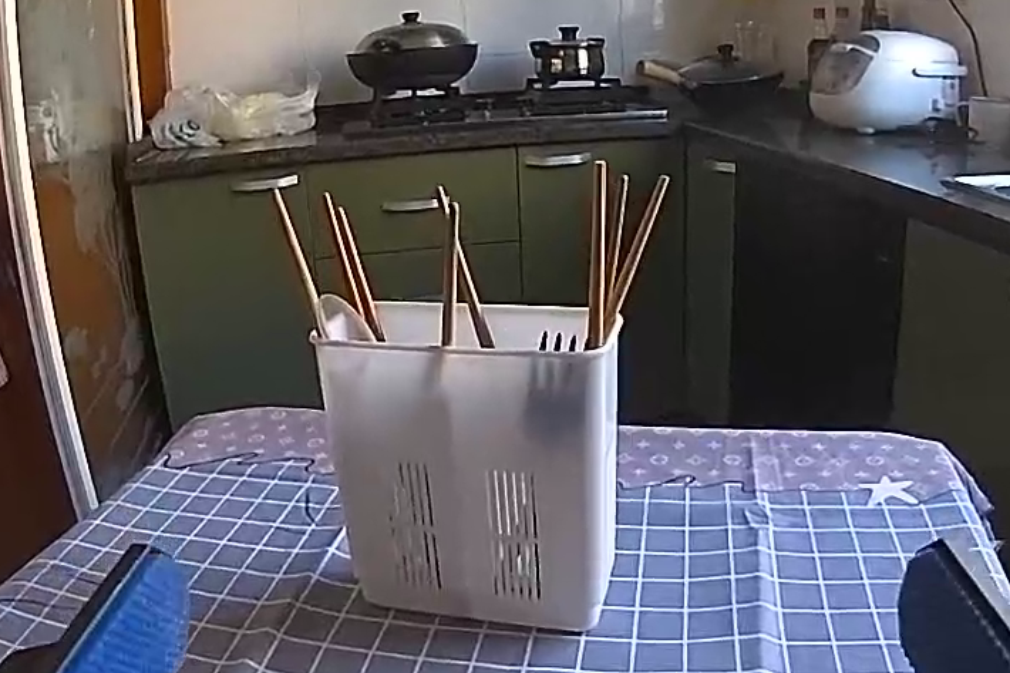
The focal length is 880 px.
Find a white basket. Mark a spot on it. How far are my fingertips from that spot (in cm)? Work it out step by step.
Where the fingertips would meet: at (539, 557), depth ≈ 12.9 cm
White basket: at (471, 465), depth ≈ 40.9 cm
Ahead = object depth - fingertip depth = 40.9 - 12.9 = 28.0 cm
Right of the fingertips ≈ -3.0 cm
Down from the fingertips ≈ 3.4 cm
Distance = √(ahead² + right² + down²) = √(28.0² + (-3.0)² + 3.4²) = 28.4 cm
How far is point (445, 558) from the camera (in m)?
0.433
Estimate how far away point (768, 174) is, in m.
1.585
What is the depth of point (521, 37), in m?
2.365
